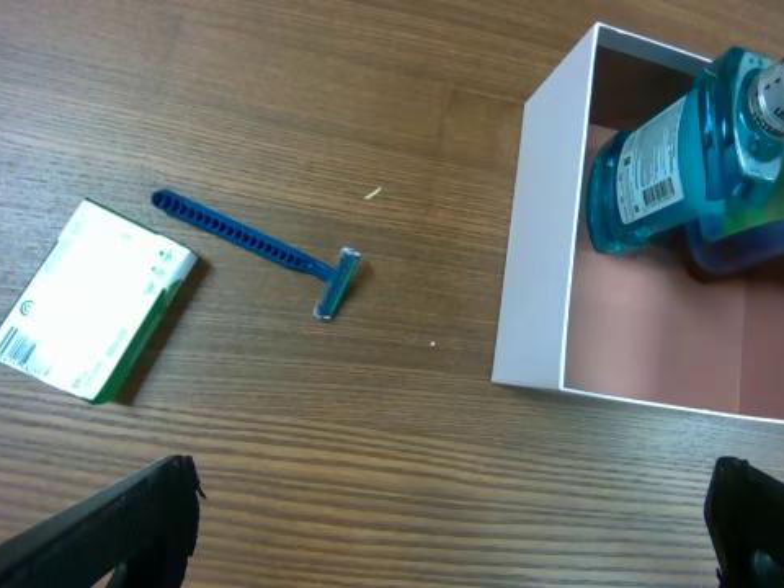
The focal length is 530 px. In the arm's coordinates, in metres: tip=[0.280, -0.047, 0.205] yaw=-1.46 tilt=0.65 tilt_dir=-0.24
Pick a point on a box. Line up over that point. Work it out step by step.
Box: pixel (71, 337)
Where the gripper would land: (352, 407)
Error right in the picture ~ -0.137 m
Error up in the picture ~ 0.034 m
Picture right, in the arm's axes = (cos(yaw), sin(yaw)) = (cos(-1.46), sin(-1.46)) = (0.111, -0.994)
Picture up, in the arm's axes = (-sin(yaw), cos(yaw)) = (0.994, 0.111)
Move = error right * picture right + error up * picture up = -0.137 * (0.111, -0.994) + 0.034 * (0.994, 0.111) = (0.019, 0.140) m
Goal = tip + move = (0.280, -0.047) + (0.019, 0.140) = (0.299, 0.093) m
Length of the move = sqrt(0.019**2 + 0.140**2) = 0.141 m
Already lined up (within 0.02 m)? 0.141 >= 0.02, so no
